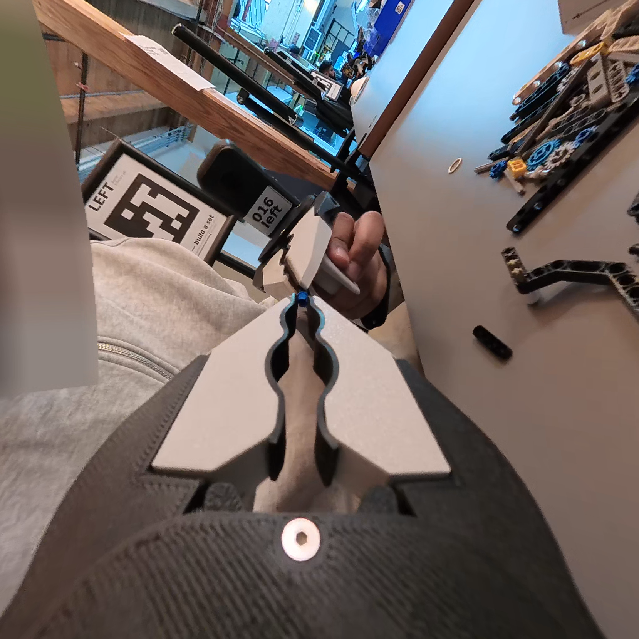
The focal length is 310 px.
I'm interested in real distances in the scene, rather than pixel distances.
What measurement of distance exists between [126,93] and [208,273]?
541.5cm

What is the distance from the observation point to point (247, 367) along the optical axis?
0.292 ft

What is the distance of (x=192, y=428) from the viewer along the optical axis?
0.230ft

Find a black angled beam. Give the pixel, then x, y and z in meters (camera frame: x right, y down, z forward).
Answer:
(589, 271), at (0.121, -0.022, 0.148)

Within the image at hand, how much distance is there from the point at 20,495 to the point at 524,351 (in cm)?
29.0

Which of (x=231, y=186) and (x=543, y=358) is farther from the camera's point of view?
(x=231, y=186)

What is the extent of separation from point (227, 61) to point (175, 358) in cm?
74.9

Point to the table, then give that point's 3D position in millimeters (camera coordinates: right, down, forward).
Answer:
[453,235], at (116, -74, 282)

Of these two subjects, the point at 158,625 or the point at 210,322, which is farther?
the point at 210,322

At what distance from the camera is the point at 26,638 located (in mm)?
39

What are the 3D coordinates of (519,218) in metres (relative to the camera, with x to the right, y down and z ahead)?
(0.127, -0.065, 0.209)

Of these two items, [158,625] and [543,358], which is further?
[543,358]

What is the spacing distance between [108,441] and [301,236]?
16.4 cm

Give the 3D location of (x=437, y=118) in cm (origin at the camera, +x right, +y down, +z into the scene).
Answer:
(17.1, -29.6, 47.4)

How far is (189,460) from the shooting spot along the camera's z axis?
0.064 m

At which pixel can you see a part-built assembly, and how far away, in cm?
[581,123], 20.3 cm

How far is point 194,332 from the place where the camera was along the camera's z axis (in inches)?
12.07

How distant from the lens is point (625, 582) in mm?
101

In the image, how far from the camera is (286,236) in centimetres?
25.3

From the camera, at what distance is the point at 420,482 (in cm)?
6.3
